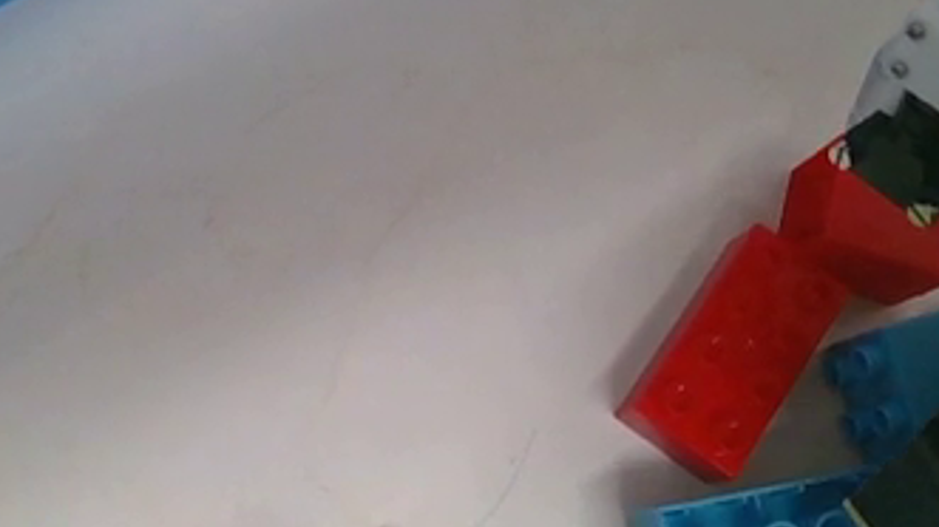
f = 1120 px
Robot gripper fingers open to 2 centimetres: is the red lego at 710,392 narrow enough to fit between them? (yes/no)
no
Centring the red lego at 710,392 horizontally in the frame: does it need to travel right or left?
left
